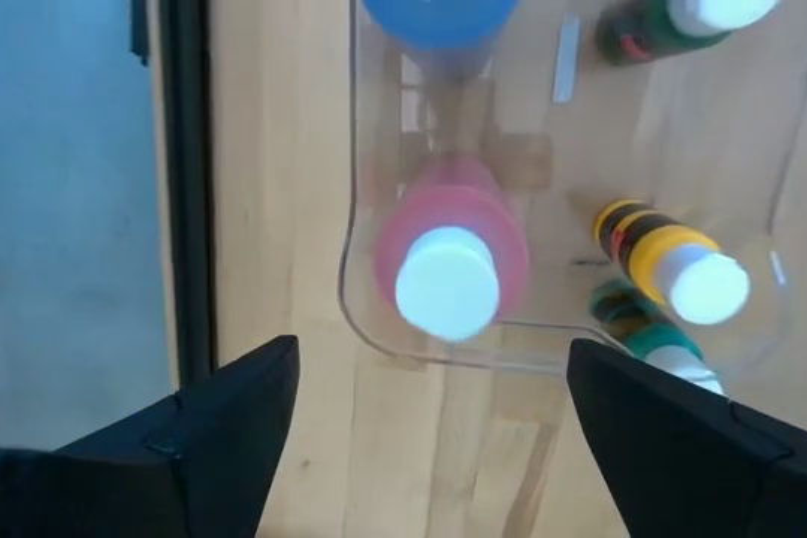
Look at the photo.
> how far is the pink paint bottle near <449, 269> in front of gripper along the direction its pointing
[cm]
Around 2.0 cm.
